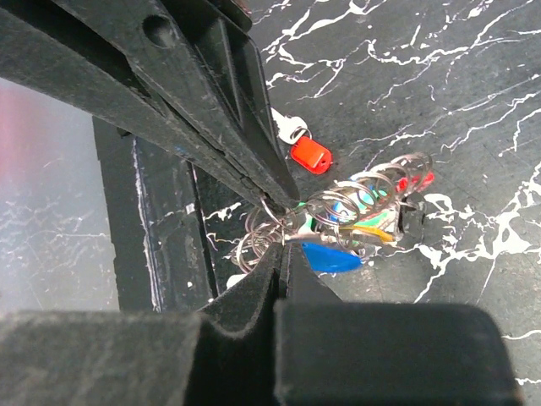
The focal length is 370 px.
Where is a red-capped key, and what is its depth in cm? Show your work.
Pixel: (311, 154)
Endpoints: (303, 166), (319, 144)
Apparent size = sqrt((319 - 303)^2 + (166 - 144)^2) = 27 px
Actual size: about 2.2 cm
Distance = focal length * actual size / apparent size = 370 * 2.2 / 27 = 30.1 cm
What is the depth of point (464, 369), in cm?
3.0
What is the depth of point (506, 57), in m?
0.262
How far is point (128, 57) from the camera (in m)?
0.109
